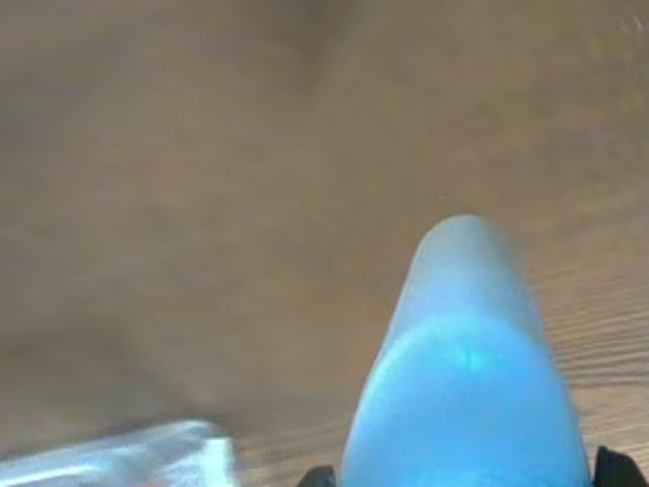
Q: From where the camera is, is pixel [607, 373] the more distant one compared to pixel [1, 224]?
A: No
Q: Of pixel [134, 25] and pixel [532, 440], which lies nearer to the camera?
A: Pixel [532, 440]
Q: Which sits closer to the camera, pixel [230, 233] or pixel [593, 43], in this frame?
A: Pixel [593, 43]
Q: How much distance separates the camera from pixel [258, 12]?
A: Around 38.7 cm
